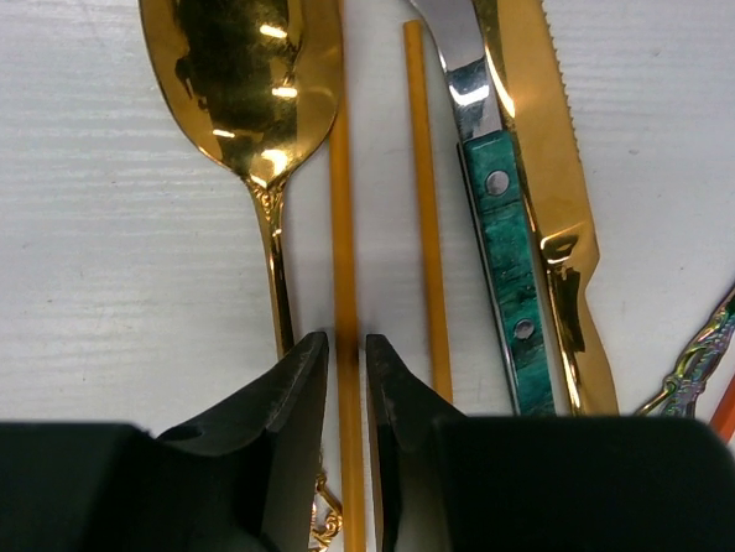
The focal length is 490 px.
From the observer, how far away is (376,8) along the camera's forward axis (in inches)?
4.60

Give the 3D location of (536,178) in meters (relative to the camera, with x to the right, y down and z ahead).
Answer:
(0.045, -0.026, 0.130)

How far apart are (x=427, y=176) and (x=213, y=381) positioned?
9.0cm

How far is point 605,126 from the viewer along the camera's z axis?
133mm

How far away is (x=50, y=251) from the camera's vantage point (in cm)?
13.0

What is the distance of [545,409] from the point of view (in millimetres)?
159

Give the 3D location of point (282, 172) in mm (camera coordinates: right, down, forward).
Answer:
(-21, -26, 121)

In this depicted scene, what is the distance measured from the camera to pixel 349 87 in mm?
123

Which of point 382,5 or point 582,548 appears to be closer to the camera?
point 582,548

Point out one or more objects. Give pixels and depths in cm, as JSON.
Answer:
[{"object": "gold spoon", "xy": [238, 69], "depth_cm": 10.4}, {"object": "teal-handled utensil", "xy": [505, 243], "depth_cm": 13.4}, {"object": "yellow chopstick", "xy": [343, 232], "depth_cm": 13.6}, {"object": "gold knife", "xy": [548, 168], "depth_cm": 12.9}]

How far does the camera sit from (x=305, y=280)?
0.461ft

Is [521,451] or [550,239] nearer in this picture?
[521,451]

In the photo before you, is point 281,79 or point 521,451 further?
point 281,79

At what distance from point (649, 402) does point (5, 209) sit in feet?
0.690

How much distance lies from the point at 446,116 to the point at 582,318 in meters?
0.075

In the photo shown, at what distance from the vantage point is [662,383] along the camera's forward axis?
0.169m

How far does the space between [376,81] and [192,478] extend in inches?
4.18

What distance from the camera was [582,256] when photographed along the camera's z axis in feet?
0.464
